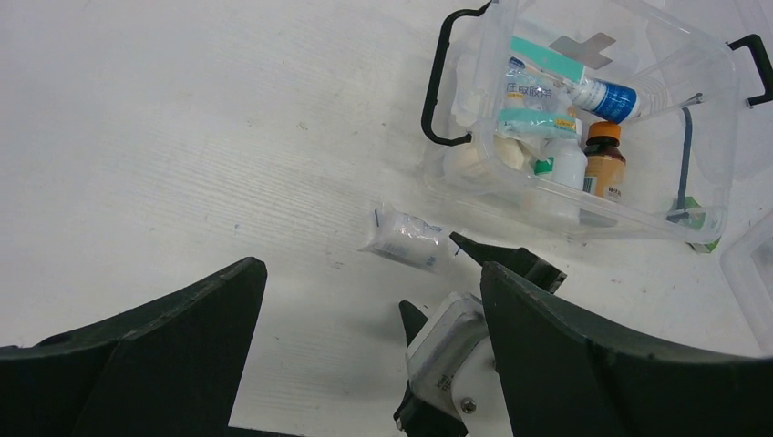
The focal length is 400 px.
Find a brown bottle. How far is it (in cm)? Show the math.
Pixel: (604, 170)
Edges: (588, 160), (626, 162)
Size in the image = √((626 - 588)² + (162 - 160)²) = 38 px
Physical size ≈ 3.5 cm
Depth = focal length · physical size / size in the image = 400 · 3.5 / 38 = 36.8 cm
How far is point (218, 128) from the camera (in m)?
0.310
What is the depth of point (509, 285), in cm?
11.5
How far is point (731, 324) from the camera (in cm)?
45.8
